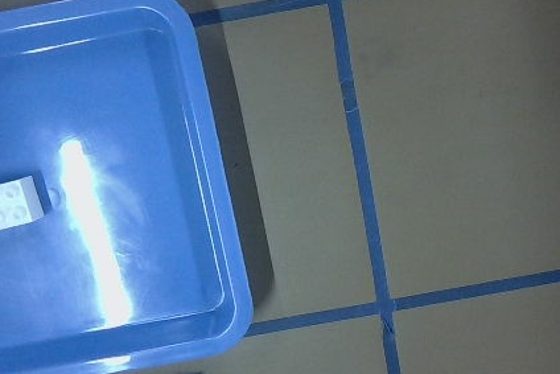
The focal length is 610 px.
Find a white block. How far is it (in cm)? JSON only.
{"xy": [11, 202], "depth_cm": 44.0}
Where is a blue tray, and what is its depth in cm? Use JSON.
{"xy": [78, 95], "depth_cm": 44.9}
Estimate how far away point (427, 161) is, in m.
0.46
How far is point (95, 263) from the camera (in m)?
0.47
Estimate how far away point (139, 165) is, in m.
0.46
